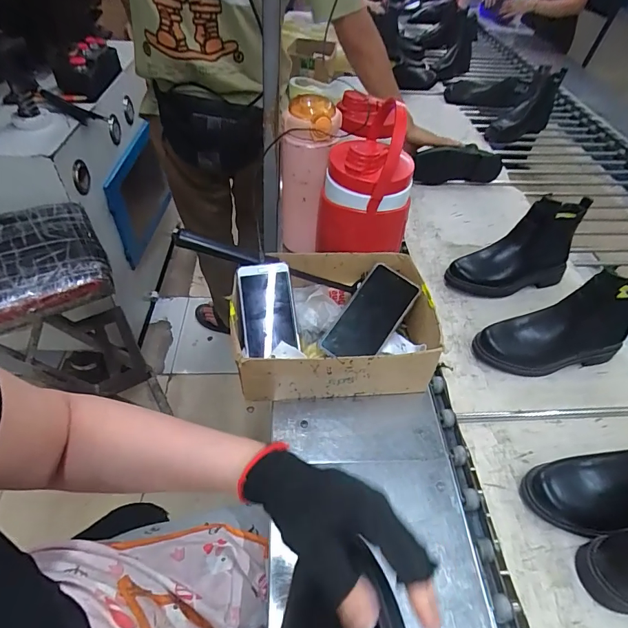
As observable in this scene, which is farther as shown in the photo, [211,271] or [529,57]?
[529,57]

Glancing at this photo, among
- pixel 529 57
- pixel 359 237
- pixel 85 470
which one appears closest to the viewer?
pixel 85 470

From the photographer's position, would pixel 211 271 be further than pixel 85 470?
Yes

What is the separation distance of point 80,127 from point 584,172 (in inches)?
52.60

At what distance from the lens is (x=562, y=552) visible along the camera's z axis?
0.492m

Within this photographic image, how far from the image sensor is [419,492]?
506 millimetres

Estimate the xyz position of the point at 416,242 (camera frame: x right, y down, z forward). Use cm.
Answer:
(22.1, -15.3, 88.2)

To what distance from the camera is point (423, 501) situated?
1.639 feet

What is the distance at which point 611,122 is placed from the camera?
137.4 centimetres

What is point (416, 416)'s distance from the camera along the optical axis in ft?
1.879

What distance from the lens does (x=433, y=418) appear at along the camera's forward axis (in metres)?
0.572

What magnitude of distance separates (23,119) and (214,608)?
110.9 cm

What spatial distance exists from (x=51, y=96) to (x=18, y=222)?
0.456 m

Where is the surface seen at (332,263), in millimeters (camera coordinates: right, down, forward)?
(28, -78, 634)

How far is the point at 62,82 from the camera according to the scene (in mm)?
1114

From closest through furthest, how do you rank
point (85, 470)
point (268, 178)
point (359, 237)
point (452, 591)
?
point (85, 470) < point (452, 591) < point (359, 237) < point (268, 178)

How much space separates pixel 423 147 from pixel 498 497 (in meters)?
0.860

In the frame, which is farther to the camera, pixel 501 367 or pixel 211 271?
pixel 211 271

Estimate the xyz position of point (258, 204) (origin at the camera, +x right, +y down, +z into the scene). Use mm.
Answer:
(-160, -317, 1185)

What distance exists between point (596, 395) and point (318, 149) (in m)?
0.584

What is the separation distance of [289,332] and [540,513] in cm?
39.5

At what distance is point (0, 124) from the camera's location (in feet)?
3.194

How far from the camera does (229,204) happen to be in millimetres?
1188
